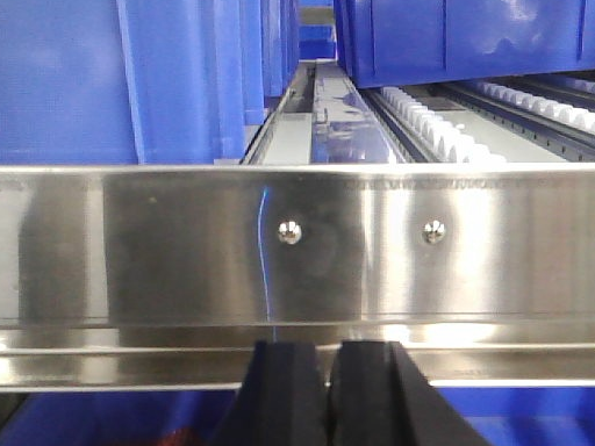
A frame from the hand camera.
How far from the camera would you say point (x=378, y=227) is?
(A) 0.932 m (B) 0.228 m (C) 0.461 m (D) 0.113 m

B

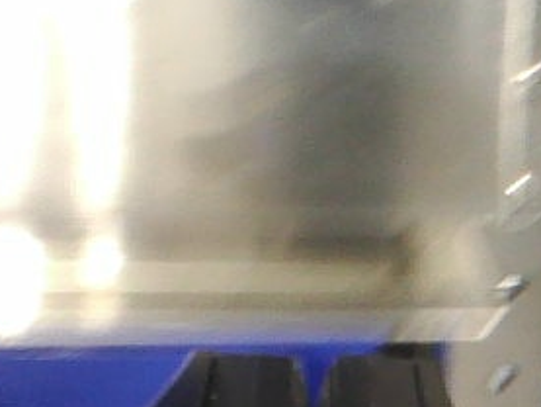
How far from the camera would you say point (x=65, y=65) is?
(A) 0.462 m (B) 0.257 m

B

